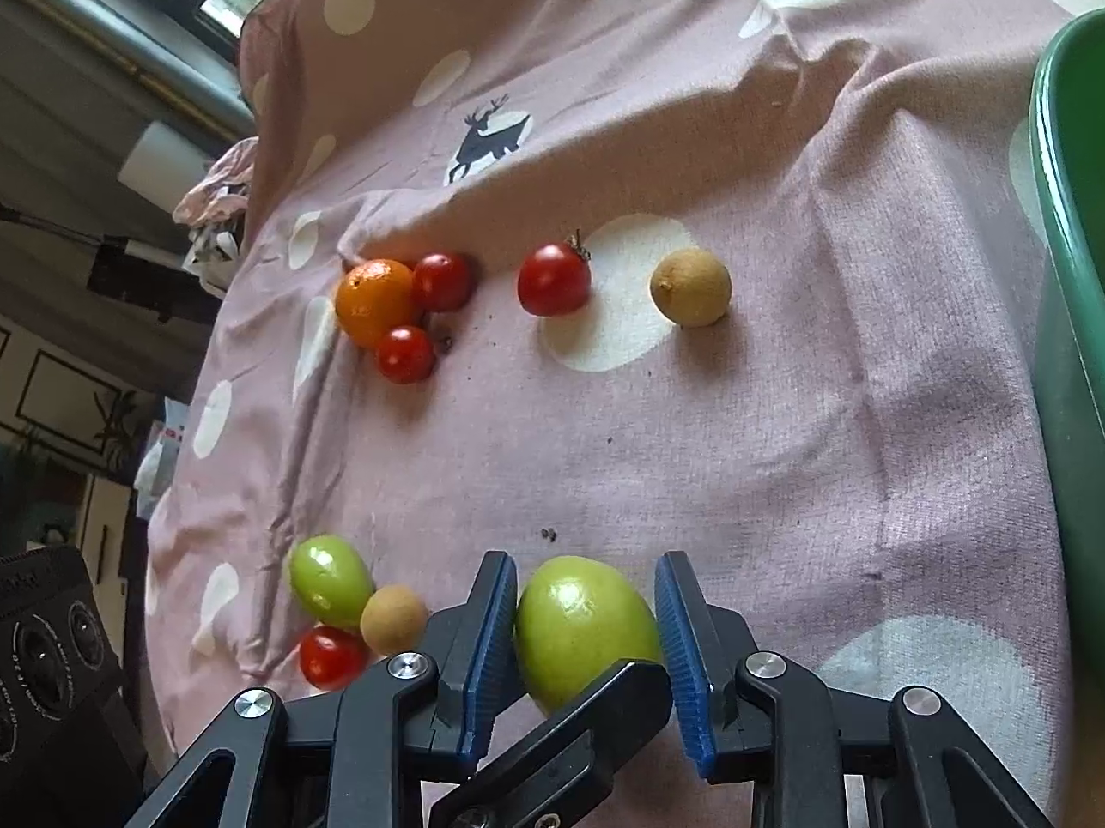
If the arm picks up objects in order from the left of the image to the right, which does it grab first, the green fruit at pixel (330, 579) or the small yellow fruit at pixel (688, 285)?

the green fruit

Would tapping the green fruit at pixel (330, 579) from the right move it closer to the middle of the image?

no

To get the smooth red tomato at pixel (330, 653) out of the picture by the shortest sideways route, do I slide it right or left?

left

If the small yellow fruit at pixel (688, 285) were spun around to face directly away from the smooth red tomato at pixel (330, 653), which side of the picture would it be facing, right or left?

right

